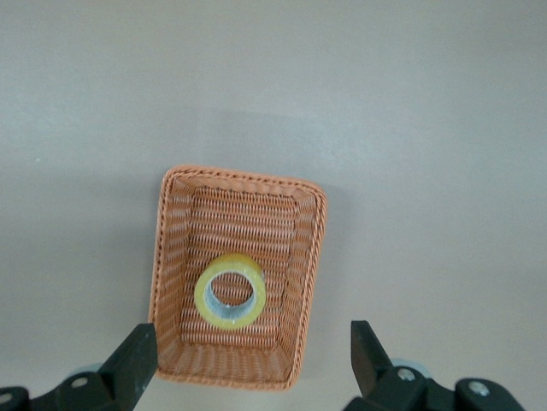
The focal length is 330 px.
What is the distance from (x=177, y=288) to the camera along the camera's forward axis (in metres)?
0.54

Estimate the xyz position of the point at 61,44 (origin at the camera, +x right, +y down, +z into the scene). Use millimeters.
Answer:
(-324, -246, 496)

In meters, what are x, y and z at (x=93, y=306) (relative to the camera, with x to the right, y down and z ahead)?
(-0.307, 0.167, 0.553)

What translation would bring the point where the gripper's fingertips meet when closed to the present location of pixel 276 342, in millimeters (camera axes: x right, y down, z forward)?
(12, 178, 413)

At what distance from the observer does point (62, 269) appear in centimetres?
54.4

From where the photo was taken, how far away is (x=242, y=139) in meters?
0.52

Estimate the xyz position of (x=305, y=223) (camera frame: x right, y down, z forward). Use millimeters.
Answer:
(46, 26, 511)

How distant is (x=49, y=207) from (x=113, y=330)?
9.06 inches

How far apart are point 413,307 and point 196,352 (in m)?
0.38

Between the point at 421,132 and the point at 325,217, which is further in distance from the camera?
the point at 421,132

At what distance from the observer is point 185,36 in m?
0.50

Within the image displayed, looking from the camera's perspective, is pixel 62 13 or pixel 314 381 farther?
pixel 314 381

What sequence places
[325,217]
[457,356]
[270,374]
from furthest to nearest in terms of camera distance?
[457,356] → [270,374] → [325,217]

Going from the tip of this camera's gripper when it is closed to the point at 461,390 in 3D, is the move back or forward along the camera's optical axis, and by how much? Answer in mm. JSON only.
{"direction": "back", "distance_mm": 69}

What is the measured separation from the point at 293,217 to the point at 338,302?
16.8cm

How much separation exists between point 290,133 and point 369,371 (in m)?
0.44

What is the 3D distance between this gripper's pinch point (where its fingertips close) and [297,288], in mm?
369

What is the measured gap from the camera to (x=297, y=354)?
52.6 centimetres

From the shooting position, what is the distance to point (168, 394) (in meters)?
0.58

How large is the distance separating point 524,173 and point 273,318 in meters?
0.48

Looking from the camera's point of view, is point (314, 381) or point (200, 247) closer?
point (200, 247)

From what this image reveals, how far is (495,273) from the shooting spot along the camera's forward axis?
0.56 m

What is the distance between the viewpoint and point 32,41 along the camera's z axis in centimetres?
49.5

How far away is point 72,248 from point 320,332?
43.9 centimetres

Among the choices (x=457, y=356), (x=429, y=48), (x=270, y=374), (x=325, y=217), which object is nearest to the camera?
(x=325, y=217)

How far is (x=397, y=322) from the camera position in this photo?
1.871 ft

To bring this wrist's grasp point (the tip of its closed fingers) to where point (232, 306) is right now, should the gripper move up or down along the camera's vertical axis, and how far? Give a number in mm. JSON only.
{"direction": "down", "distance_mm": 109}
